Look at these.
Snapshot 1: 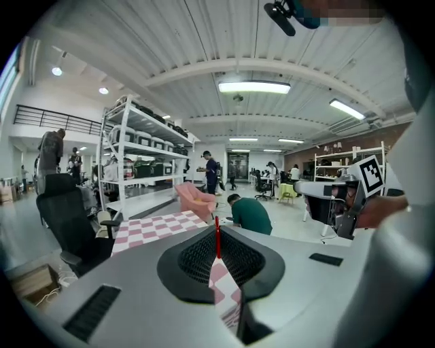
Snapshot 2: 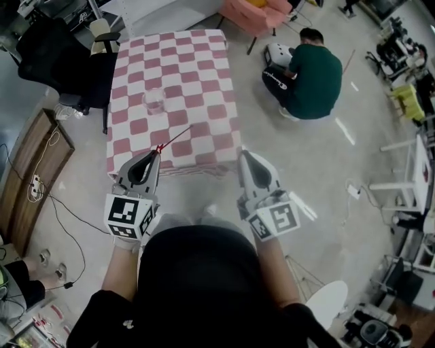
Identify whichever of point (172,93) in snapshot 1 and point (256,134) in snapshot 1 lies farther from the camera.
point (256,134) in snapshot 1
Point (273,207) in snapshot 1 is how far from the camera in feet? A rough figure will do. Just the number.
10
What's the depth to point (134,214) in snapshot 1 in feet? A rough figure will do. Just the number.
3
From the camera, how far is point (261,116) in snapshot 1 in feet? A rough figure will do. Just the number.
9
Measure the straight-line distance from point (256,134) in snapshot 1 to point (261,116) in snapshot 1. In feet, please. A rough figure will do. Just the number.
6
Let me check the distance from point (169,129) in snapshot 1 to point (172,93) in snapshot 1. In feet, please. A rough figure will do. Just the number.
4
